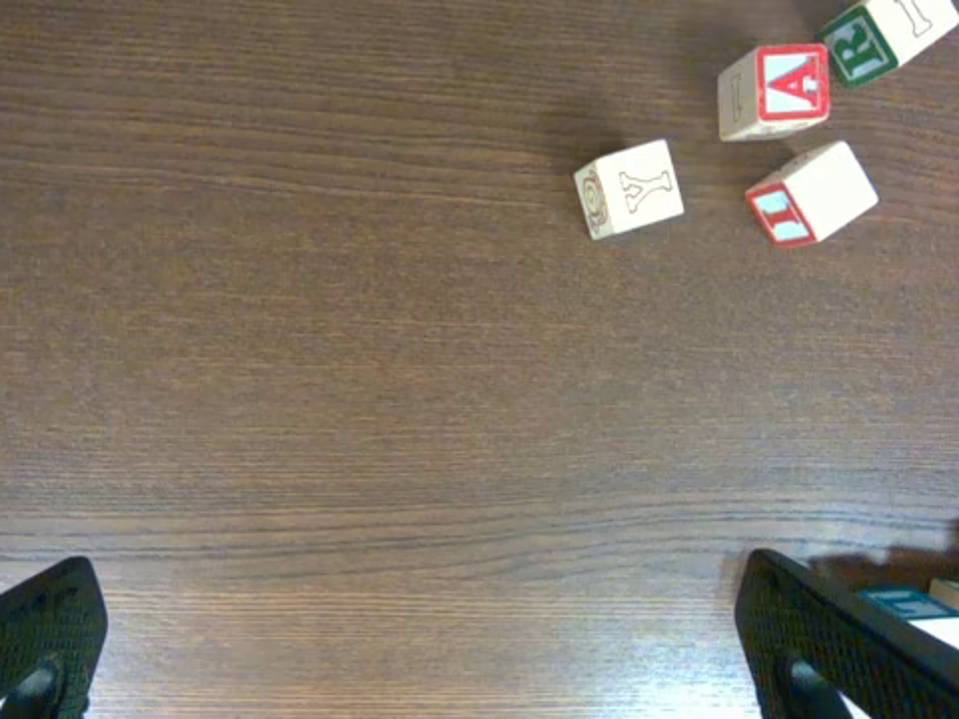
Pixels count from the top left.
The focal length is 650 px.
1. Robot, how far are your fingertips from the block at x=812, y=198? Roughly is fine.
I'd put it at 25 cm.
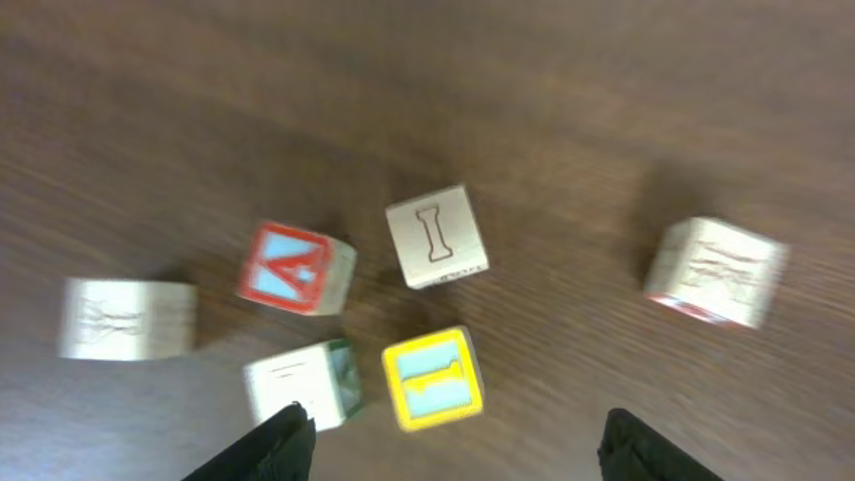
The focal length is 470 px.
2. Robot, how far are your fingertips from the block at x=434, y=225? Roughly is fine.
I'd put it at 9 cm.
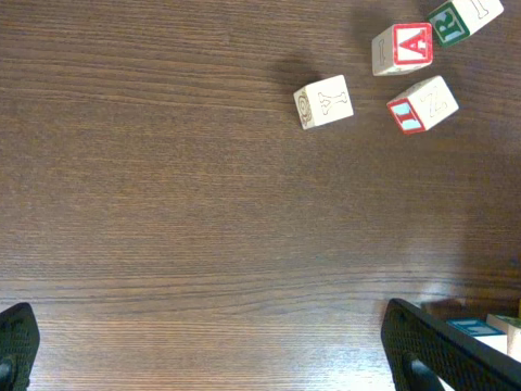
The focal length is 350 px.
3. Robot, how far are your fingertips from the block at x=424, y=104? Roughly is fine.
I'd put it at 25 cm.
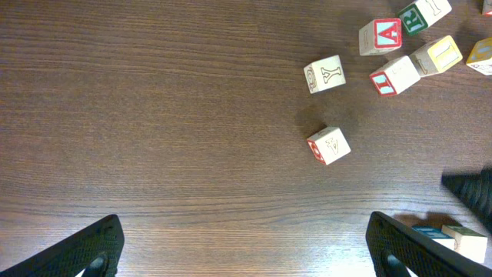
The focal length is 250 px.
4. Robot, how far are your fingertips from the block at x=327, y=142? Roughly is fine.
I'd put it at 19 cm.
